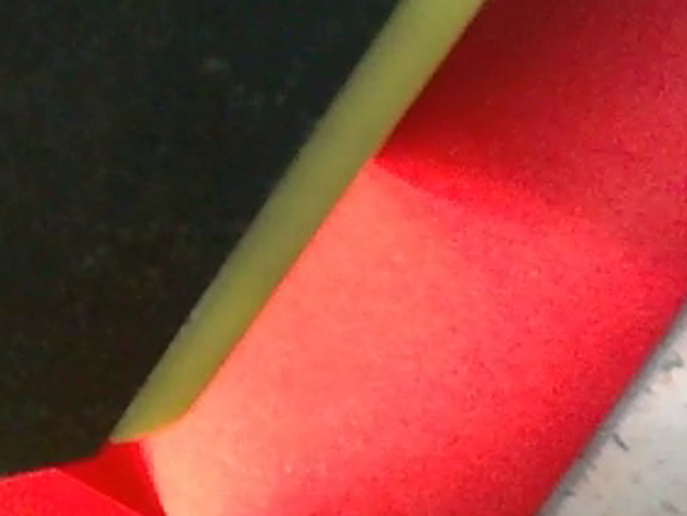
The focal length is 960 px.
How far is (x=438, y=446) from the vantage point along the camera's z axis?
8.3cm

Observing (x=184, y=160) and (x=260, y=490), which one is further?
(x=260, y=490)

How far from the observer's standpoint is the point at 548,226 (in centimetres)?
7.8

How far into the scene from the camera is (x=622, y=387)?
7.7 centimetres

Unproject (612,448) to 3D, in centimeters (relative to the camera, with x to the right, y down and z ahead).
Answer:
(2.1, 1.5, 7.8)

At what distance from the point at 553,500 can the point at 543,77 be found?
3.4 centimetres

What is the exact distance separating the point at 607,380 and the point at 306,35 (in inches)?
1.82

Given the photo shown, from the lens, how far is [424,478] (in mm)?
83

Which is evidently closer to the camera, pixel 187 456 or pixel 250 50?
pixel 250 50

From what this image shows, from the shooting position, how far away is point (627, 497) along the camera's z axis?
0.255ft

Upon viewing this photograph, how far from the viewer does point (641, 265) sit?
0.248 ft

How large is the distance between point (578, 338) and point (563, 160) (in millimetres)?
14

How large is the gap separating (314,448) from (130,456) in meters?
0.021

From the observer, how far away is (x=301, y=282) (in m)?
0.087

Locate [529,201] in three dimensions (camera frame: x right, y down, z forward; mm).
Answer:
(14, -4, 78)

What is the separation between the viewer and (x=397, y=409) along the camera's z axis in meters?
0.084

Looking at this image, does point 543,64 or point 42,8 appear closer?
point 42,8

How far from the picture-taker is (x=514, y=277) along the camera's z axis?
0.079 m

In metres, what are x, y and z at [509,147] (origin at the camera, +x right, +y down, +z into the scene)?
(0.013, -0.009, 0.078)

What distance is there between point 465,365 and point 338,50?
4.4 cm
